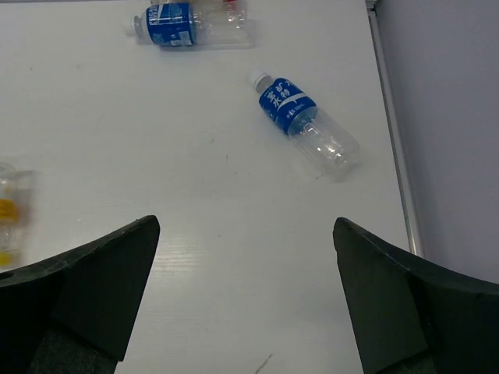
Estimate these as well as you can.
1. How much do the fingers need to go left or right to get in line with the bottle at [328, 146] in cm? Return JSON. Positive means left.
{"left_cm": -12}
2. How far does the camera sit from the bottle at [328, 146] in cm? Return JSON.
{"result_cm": 47}
